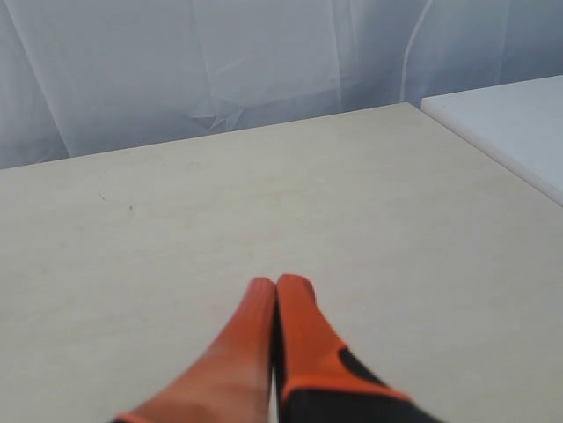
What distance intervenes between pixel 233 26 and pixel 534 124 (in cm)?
43.3

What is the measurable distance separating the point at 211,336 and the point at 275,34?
47.0 centimetres

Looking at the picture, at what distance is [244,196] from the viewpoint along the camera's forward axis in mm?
517

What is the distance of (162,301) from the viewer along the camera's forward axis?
383 millimetres

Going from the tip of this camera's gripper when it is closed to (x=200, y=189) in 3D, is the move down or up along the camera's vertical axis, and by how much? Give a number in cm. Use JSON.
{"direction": "up", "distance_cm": 3.8}

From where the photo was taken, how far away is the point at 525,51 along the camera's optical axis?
2.436 feet

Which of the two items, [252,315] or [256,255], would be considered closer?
[252,315]

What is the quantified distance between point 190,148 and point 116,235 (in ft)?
0.679

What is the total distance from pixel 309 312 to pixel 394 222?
369 millimetres

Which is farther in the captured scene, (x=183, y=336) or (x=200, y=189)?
(x=200, y=189)

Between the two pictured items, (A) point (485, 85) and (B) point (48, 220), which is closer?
(B) point (48, 220)

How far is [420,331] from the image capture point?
13.00 inches

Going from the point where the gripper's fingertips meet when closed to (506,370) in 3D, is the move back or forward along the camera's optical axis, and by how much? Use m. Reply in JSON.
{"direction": "forward", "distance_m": 0.177}

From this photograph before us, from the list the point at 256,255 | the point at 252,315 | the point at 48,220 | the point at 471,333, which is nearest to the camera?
the point at 252,315

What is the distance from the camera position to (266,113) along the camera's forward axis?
28.10 inches

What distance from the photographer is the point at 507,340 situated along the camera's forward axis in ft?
1.040

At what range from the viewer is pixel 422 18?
68.3 cm

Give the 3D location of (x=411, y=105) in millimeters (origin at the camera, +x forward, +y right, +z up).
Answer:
(697, 210, 142)

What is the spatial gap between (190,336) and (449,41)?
0.617 meters

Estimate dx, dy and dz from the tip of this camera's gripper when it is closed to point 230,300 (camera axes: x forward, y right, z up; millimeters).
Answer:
(255, -43, -60)

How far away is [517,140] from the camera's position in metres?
0.537

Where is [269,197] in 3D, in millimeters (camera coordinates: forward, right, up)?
(508, -13, -5)

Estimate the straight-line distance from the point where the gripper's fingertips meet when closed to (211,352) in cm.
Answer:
4.3

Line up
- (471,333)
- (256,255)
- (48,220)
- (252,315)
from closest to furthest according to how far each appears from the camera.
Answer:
(252,315) → (471,333) → (256,255) → (48,220)

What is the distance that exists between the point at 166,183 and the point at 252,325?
49.5 cm

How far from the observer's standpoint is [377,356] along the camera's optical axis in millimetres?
316

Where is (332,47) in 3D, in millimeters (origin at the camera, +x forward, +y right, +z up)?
(679, 82, 228)
